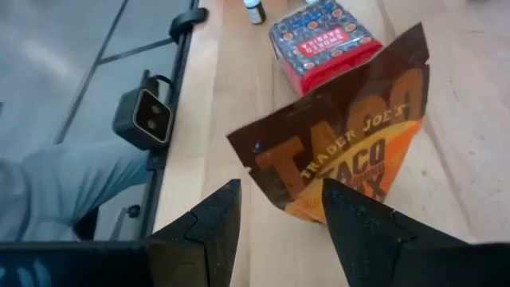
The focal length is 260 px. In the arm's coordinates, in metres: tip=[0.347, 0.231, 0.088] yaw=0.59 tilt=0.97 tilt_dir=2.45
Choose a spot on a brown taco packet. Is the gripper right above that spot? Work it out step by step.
Brown taco packet: pixel (343, 159)
Spot straight below the gripper: (281, 188)
Gap right in the image ≈ 0.026 m
Gap up in the image ≈ 0.012 m
Image right, in the arm's axes = (cos(yaw), sin(yaw)) = (cos(0.59), sin(0.59)) = (0.831, 0.556)
Image up, in the arm's axes = (-sin(yaw), cos(yaw)) = (-0.556, 0.831)
Move = gap right * image right + gap up * image up = 0.026 * (0.831, 0.556) + 0.012 * (-0.556, 0.831) = (0.015, 0.024) m
New position = tip + move = (0.347, 0.231) + (0.015, 0.024) = (0.362, 0.255) m
Length of the move = sqrt(0.015^2 + 0.024^2) = 0.028 m
Lined up (within 0.02 m)? 0.028 >= 0.02, so no
